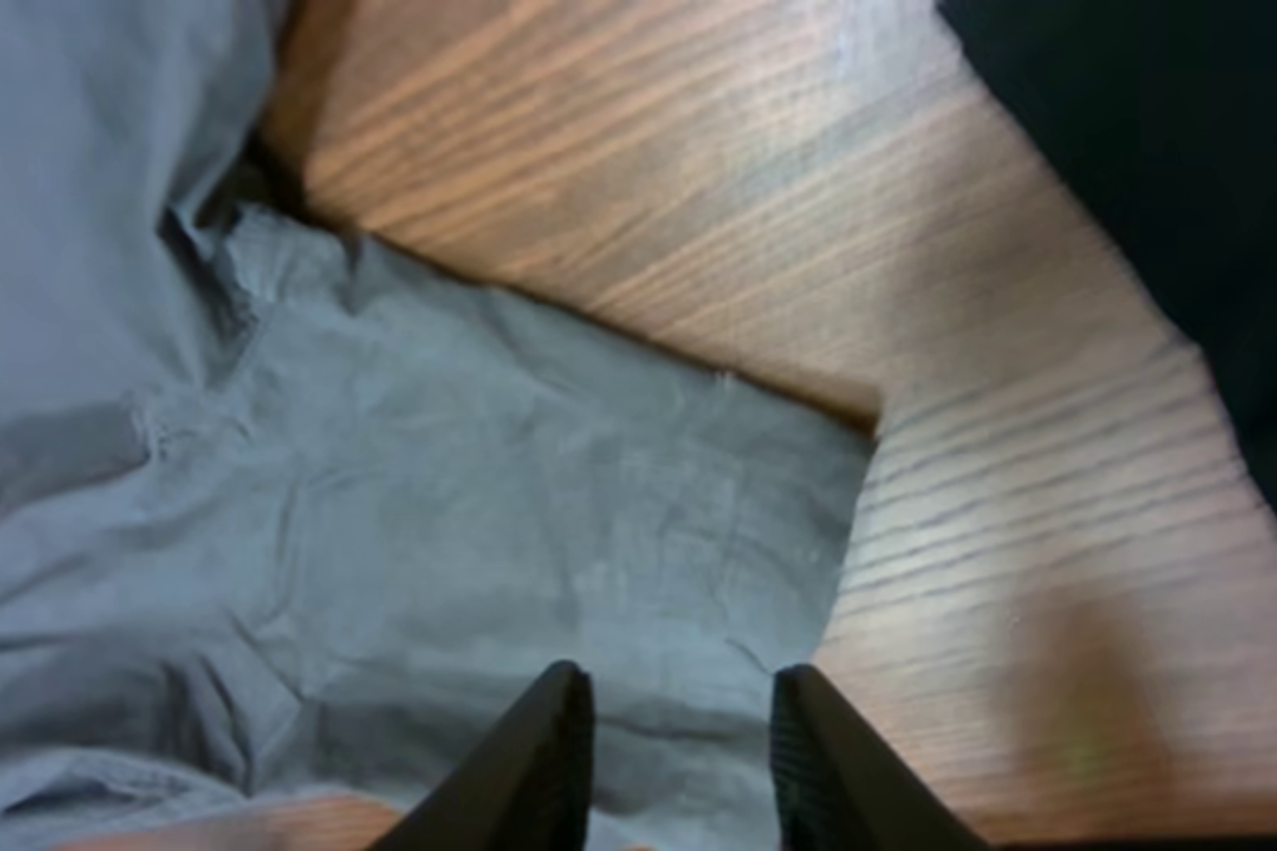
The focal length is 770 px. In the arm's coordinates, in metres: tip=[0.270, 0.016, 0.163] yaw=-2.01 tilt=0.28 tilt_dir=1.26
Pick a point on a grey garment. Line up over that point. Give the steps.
Grey garment: at (426, 495)
Spot straight below the gripper: (829, 301)
Gap right in the image ≈ -0.161 m
Gap up in the image ≈ -0.101 m
Image right, in the arm's axes = (cos(yaw), sin(yaw)) = (cos(-2.01), sin(-2.01)) = (-0.425, -0.905)
Image up, in the arm's axes = (-sin(yaw), cos(yaw)) = (0.905, -0.425)
Move = gap right × image right + gap up × image up = -0.161 × (-0.425, -0.905) + (-0.101) × (0.905, -0.425) = (-0.023, 0.189) m
Target = tip + move = (0.270, 0.016) + (-0.023, 0.189) = (0.247, 0.205) m
Length of the move = √((-0.023)² + 0.189²) = 0.190 m
Lined up before moving (within 0.02 m)? 0.190 ≥ 0.02, so no
